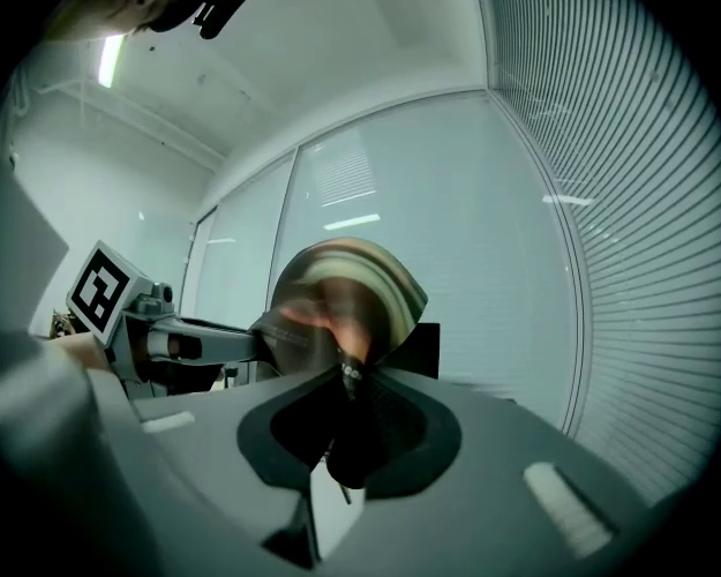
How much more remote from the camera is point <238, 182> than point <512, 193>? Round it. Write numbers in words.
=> Ninety-two centimetres.
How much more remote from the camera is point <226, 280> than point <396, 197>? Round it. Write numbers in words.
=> Forty-seven centimetres.
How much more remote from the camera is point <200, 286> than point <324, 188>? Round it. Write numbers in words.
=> Fifty-seven centimetres.
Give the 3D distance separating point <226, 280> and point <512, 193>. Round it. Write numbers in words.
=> One hundred sixty-four centimetres.
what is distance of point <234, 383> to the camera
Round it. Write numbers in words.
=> Sixty-seven centimetres.
